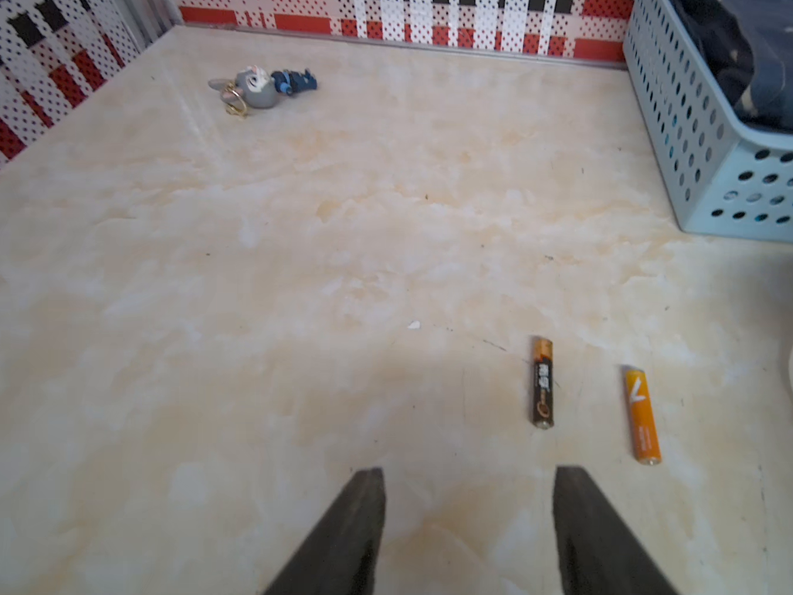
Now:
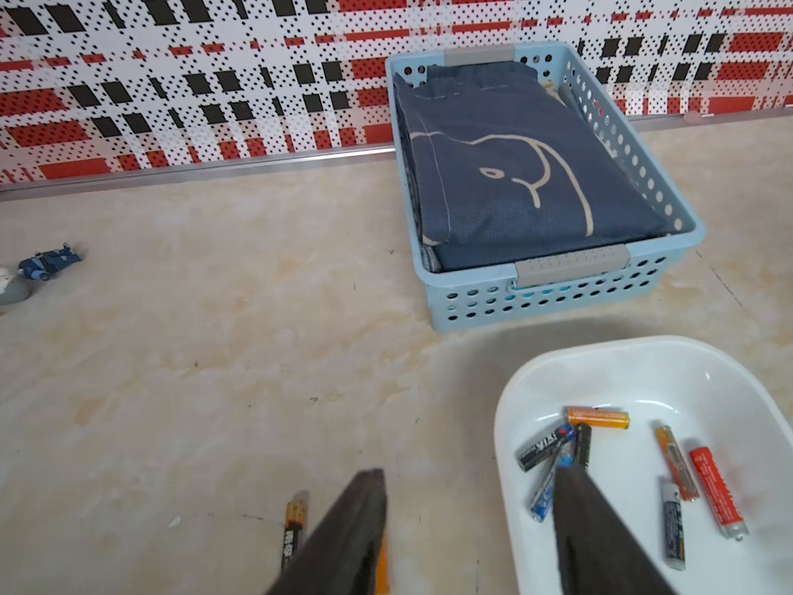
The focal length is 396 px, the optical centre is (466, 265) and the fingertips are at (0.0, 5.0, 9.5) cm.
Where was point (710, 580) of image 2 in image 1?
out of view
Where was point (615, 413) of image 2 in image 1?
out of view
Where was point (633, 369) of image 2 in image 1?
out of view
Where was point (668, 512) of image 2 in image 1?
out of view
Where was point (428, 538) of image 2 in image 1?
[695, 424]
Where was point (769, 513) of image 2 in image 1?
out of view
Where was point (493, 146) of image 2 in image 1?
out of view
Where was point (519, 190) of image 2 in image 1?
out of view
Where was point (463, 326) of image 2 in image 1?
[716, 230]
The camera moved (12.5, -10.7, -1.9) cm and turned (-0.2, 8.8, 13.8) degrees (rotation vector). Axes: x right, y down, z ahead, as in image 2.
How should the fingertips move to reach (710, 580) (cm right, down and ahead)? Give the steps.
Same point in image 1: out of view, so can't triangulate
Depth by eye: about 23.1 cm
Right of the camera: about 14.2 cm
Down from the camera: about 17.2 cm
From the fingertips = (right, down, depth) - fingertips = (14.2, 17.2, 23.1) - (0.0, 5.0, 9.5) = (14.2, 12.2, 13.6) cm
Would the fingertips close on that exact spot? no
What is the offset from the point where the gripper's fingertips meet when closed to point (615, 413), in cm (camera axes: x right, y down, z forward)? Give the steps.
Same point in image 1: out of view, so can't triangulate
Depth by eye: about 27.8 cm
Right of the camera: about 10.4 cm
Down from the camera: about 9.8 cm
From the fingertips = (right, down, depth) - fingertips = (10.4, 9.8, 27.8) - (0.0, 5.0, 9.5) = (10.4, 4.8, 18.3) cm
Would the fingertips close on that exact spot? no
